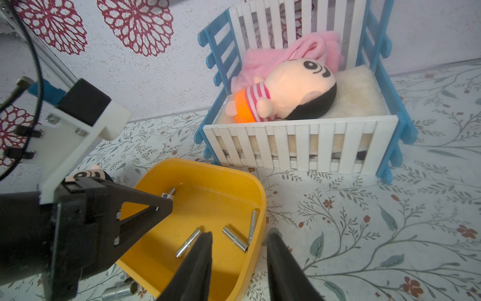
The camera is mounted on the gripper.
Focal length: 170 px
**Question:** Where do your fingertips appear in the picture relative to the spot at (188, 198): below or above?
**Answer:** In the picture, the fingertips are below the spot at (188, 198).

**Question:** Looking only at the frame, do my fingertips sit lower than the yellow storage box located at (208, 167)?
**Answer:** Yes.

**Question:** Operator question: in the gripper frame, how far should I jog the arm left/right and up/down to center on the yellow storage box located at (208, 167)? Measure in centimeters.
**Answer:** You'd move 5.3 cm left and 7.0 cm down.

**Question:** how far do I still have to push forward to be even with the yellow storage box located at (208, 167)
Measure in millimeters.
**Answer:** About 182 mm.

